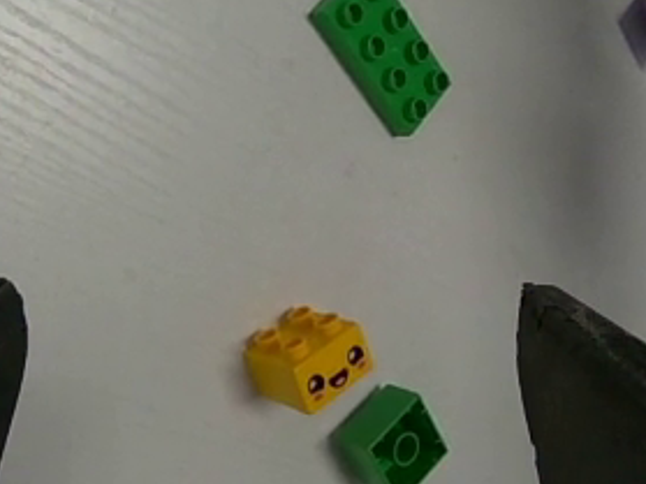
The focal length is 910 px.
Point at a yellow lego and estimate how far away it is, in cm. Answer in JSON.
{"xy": [304, 360], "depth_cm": 30.9}
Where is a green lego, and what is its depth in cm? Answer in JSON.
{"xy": [360, 19], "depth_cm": 33.8}
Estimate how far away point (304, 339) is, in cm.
31.6
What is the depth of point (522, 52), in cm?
41.0
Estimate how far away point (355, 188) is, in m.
0.357
